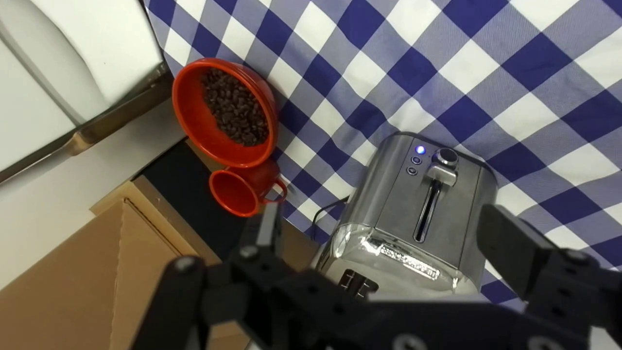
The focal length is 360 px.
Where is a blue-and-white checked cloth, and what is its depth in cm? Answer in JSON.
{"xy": [469, 68], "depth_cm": 37.6}
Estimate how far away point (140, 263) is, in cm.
84.7
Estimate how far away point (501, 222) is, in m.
0.143
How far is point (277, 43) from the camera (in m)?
0.461
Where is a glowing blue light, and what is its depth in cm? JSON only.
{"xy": [421, 150], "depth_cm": 40.7}
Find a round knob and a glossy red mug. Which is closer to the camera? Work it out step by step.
Round knob: pixel (446, 156), depth ≈ 39.1 cm
Glossy red mug: pixel (235, 194), depth ≈ 58.4 cm
Compare the depths: 39.1 < 58.4
Closer: round knob
